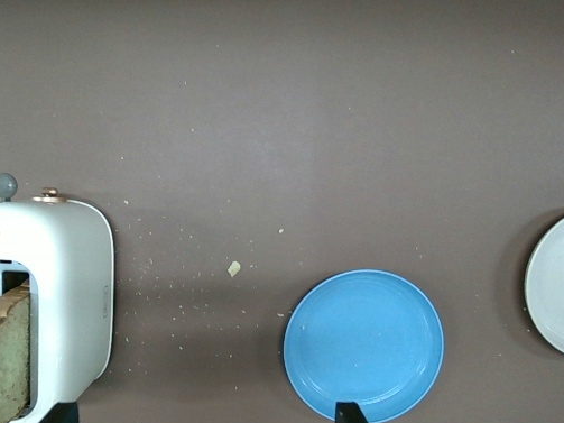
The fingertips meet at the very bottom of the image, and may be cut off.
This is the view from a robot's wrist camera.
**Question:** Along the approach vector, what's the offset from the TCP to the toaster @ <42, 299>?
**Answer:** About 22.5 cm

**Question:** Operator question: is the toaster @ <42, 299> on the right of the gripper? Reply YES or NO.
**Answer:** NO

